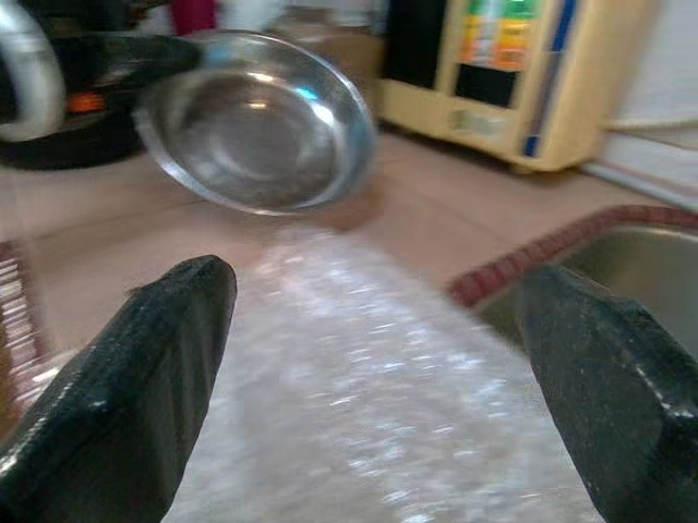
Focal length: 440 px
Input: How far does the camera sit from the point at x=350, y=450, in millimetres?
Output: Roughly 133 mm.
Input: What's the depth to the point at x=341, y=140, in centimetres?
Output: Roughly 33.3 cm.
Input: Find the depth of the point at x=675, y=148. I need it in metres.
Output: Roughly 0.434 m.
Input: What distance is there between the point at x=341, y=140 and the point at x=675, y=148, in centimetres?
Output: Roughly 35.2 cm.
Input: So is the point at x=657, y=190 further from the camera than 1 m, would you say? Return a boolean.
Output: False
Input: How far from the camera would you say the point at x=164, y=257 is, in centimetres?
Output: Roughly 27.1 cm.
